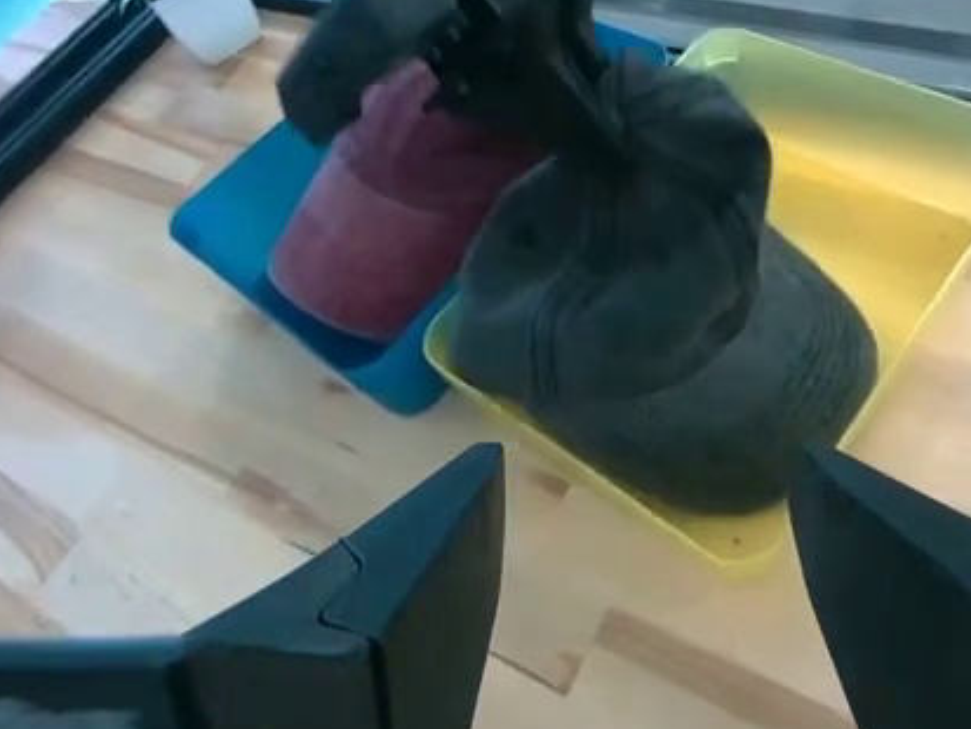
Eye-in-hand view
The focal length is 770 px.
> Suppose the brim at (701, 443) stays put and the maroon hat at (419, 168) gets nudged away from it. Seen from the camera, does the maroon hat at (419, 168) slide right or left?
Left
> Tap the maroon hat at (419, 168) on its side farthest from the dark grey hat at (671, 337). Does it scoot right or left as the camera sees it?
Right
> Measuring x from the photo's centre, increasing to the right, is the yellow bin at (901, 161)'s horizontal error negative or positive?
Positive
